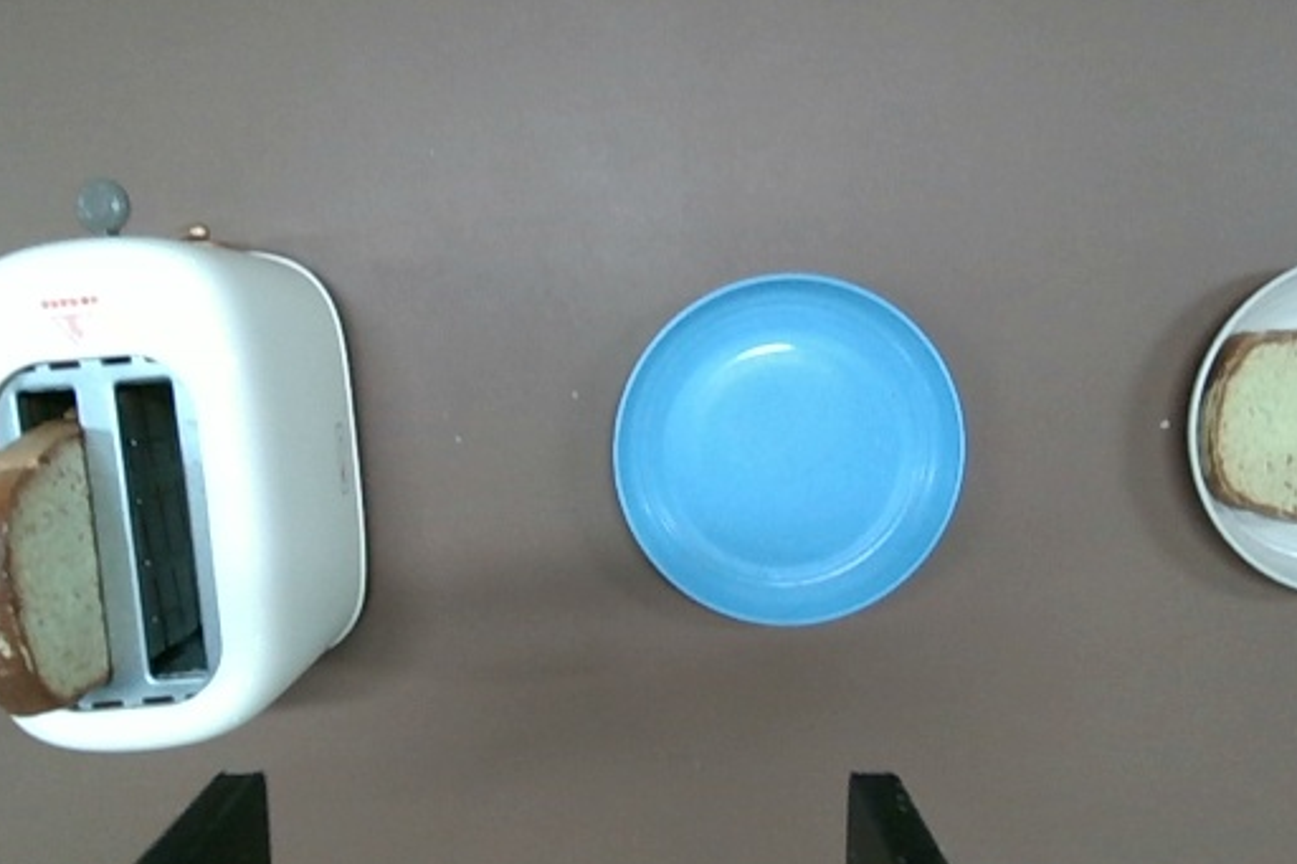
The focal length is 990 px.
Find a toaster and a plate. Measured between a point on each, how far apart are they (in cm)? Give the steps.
Toaster: at (191, 348), depth: about 40.7 cm
Plate: at (786, 421), depth: about 56.9 cm
Gap in the image plane: about 27.6 cm
Depth gap = 56.9 - 40.7 = 16.2 cm
Distance = sqrt(gap in the image plane^2 + depth gap^2) = sqrt(27.6^2 + 16.2^2) = 32.0 cm
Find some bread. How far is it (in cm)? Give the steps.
Position in the image: (21, 518)
Edges: (11, 444), (42, 711)
Size in pixels = sqrt((42 - 11)^2 + (711 - 444)^2) = 269 px
Physical size: about 10.2 cm
Distance from the camera = focal length * physical size / size in pixels = 990 * 10.2 / 269 = 37.5 cm
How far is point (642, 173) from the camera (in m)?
0.562
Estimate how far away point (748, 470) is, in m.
0.570
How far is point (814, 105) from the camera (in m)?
0.560
